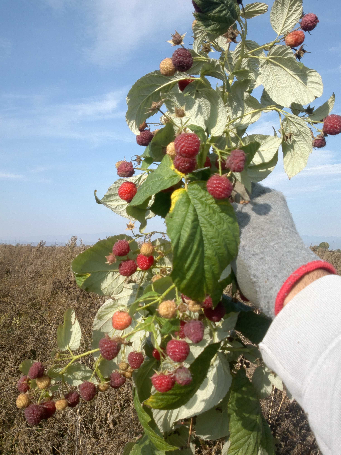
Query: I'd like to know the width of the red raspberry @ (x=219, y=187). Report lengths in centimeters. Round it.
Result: 2 cm
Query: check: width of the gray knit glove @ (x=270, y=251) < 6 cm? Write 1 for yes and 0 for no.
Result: 0
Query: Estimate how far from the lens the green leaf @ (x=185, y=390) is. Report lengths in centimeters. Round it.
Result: 32 cm
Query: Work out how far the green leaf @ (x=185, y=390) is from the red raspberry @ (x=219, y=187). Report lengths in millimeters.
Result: 178 mm
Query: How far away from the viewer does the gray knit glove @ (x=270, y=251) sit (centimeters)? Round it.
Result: 30 cm
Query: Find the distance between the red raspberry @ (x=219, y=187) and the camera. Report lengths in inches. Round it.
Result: 11 in
